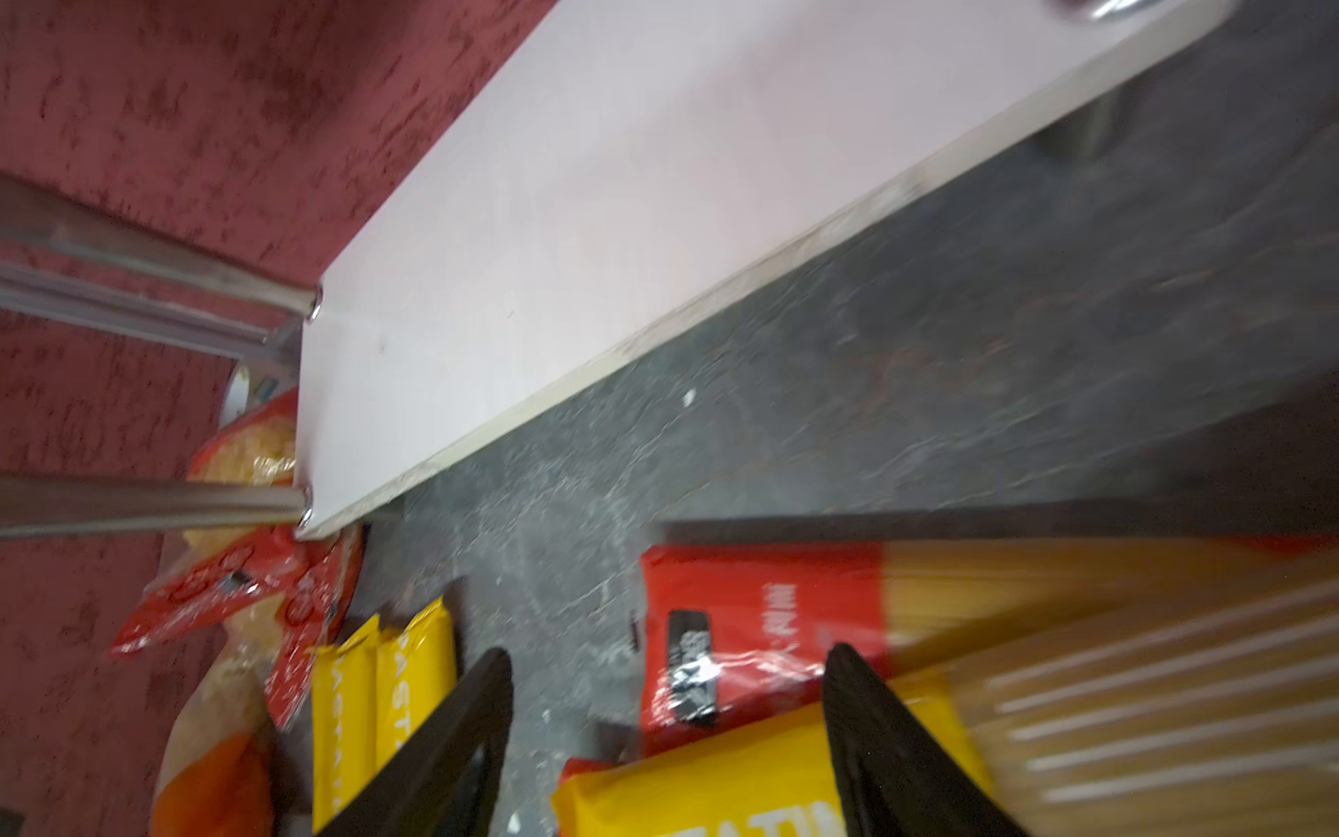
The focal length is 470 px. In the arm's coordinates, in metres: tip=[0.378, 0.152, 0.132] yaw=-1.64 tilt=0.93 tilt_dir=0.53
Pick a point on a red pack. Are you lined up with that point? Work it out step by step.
Red pack: at (741, 635)
Where the gripper would land if lowered vertically: (815, 615)
Offset right in the image ≈ -0.029 m
Offset up in the image ≈ -0.008 m
Image right, in the arm's axes = (cos(yaw), sin(yaw)) = (cos(-1.64), sin(-1.64)) = (-0.069, -0.998)
Image up, in the arm's axes = (-sin(yaw), cos(yaw)) = (0.998, -0.069)
Move = offset right × image right + offset up × image up = -0.029 × (-0.069, -0.998) + (-0.008) × (0.998, -0.069) = (-0.006, 0.029) m
Target = tip + move = (0.378, 0.152) + (-0.006, 0.029) = (0.372, 0.181) m
Length of the move = √((-0.006)² + 0.029²) = 0.030 m
Lined up (within 0.02 m)? 0.030 ≥ 0.02, so no
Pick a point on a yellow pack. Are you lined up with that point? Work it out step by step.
Yellow pack: at (750, 780)
Where the gripper would land if lowered vertically: (815, 615)
Offset right in the image ≈ -0.018 m
Offset up in the image ≈ -0.045 m
Image right, in the arm's axes = (cos(yaw), sin(yaw)) = (cos(-1.64), sin(-1.64)) = (-0.069, -0.998)
Image up, in the arm's axes = (-sin(yaw), cos(yaw)) = (0.998, -0.069)
Move = offset right × image right + offset up × image up = -0.018 × (-0.069, -0.998) + (-0.045) × (0.998, -0.069) = (-0.044, 0.021) m
Target = tip + move = (0.378, 0.152) + (-0.044, 0.021) = (0.334, 0.173) m
Length of the move = √((-0.044)² + 0.021²) = 0.049 m
Lined up (within 0.02 m)? 0.049 ≥ 0.02, so no
